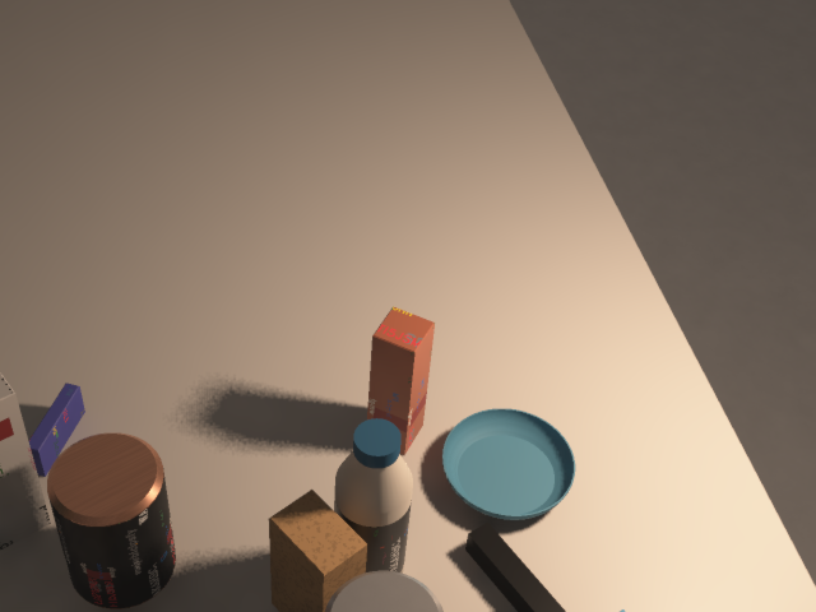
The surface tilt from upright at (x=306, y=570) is 0 deg.
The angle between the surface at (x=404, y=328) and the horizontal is 0 deg.
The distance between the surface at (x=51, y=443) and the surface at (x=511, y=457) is 352 millimetres.
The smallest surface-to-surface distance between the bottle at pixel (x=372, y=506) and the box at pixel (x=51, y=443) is 229 millimetres.
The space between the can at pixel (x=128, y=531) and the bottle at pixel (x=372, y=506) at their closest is 111 millimetres.
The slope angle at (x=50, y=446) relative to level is 89 deg.
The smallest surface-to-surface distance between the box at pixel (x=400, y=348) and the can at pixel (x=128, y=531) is 172 millimetres.
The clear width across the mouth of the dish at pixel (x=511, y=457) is 100 millimetres.
